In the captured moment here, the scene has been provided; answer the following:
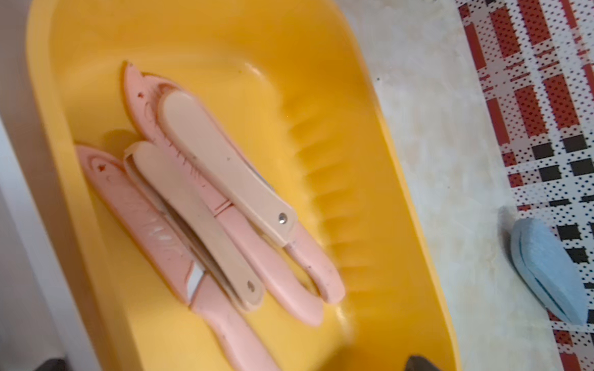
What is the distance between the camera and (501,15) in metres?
0.568

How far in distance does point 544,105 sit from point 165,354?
58.8 centimetres

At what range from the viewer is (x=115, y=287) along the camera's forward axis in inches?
3.61

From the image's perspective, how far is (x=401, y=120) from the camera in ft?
1.157

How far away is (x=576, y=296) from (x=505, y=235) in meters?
0.102

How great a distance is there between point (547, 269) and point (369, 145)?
343 mm

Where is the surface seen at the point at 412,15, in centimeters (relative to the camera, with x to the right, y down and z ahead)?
(12.5, -18.0, 41.8)

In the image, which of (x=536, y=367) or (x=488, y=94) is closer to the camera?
(x=536, y=367)

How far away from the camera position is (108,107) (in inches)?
6.16

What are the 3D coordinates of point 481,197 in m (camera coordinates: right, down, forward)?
(0.203, 0.012, 0.440)

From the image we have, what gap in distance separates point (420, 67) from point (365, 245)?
0.847 ft

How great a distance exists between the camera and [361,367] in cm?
22.4

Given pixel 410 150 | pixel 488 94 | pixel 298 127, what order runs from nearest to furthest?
1. pixel 298 127
2. pixel 410 150
3. pixel 488 94

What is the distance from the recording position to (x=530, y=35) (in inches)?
21.62

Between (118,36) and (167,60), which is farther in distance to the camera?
(167,60)

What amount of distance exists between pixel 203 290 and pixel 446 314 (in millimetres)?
127

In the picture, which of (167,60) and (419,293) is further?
(419,293)

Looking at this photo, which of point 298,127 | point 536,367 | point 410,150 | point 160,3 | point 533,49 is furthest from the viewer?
point 533,49

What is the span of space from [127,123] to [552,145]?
0.577 metres

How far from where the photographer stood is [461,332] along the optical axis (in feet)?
1.136

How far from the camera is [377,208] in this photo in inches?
8.25

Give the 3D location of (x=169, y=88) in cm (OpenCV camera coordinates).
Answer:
(-7.0, -5.0, 17.7)

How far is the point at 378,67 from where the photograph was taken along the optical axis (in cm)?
34.3
